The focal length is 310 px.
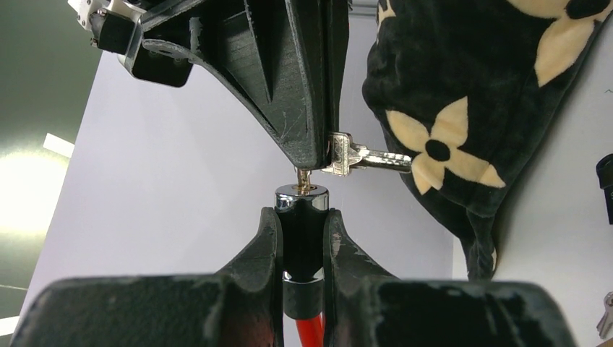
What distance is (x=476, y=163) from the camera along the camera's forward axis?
0.399 metres

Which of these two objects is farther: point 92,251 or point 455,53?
point 92,251

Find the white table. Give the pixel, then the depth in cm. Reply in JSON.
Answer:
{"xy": [181, 202], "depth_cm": 73.8}

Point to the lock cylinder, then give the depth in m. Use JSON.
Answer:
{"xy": [301, 199], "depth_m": 0.129}

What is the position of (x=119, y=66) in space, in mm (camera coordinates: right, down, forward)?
(-521, -293, 842)

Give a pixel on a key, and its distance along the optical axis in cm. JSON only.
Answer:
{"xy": [304, 179], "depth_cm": 13.8}

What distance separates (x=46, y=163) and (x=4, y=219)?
35.9cm

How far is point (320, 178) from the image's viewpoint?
28.92 inches

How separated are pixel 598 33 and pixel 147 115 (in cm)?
86.4

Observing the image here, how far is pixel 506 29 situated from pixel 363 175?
1.448ft

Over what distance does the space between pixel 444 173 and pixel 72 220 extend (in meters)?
0.825

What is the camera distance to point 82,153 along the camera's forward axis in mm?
784

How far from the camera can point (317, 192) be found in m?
0.132

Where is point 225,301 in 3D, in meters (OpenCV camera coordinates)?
(-0.009, 0.014, 0.033)

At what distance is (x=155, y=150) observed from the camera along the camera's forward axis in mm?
775

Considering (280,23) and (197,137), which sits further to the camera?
(197,137)

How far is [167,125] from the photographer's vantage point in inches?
31.10

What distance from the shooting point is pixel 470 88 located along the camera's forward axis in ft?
1.185

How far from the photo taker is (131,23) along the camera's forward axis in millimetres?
194
